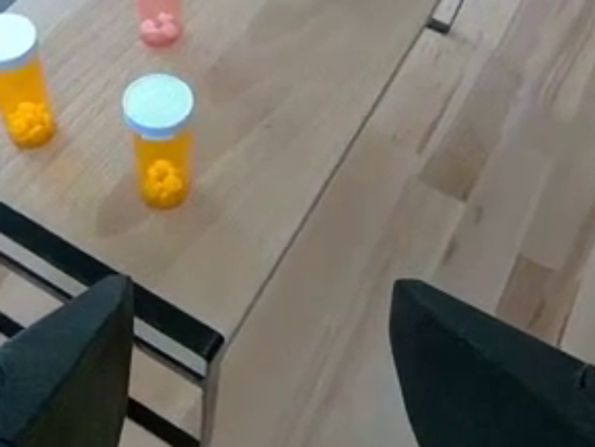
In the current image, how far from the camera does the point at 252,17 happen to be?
359 millimetres

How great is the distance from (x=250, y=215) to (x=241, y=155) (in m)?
0.03

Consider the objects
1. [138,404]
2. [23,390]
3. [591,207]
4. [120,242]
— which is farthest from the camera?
[591,207]

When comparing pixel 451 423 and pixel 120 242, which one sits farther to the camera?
pixel 120 242

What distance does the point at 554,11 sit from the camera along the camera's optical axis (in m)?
0.61

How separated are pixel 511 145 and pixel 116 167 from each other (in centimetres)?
33.4

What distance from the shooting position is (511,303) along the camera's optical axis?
0.46 metres

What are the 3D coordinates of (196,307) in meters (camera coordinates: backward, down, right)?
(-0.273, 0.034, -0.042)

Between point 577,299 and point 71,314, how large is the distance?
1.439ft

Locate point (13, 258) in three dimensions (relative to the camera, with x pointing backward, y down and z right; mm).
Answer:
(-271, 15, -120)

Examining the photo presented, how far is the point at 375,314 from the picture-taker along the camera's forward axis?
44.6 cm

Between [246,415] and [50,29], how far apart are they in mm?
248

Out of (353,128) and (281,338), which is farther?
(281,338)

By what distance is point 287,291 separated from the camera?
0.45m

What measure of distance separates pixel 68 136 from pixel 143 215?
0.185 ft

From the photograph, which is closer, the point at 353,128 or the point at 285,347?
the point at 353,128

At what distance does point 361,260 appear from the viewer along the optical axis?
1.516ft

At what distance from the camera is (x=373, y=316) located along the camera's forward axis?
445 millimetres

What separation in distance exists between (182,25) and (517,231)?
0.28 m

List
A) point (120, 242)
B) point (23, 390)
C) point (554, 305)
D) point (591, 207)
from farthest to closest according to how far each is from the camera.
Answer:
point (591, 207)
point (554, 305)
point (120, 242)
point (23, 390)

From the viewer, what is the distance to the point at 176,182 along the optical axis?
0.920 feet

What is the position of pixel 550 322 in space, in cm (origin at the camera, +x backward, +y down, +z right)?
(-45.8, 6.3, 16.2)

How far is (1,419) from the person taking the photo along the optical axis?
5.9cm
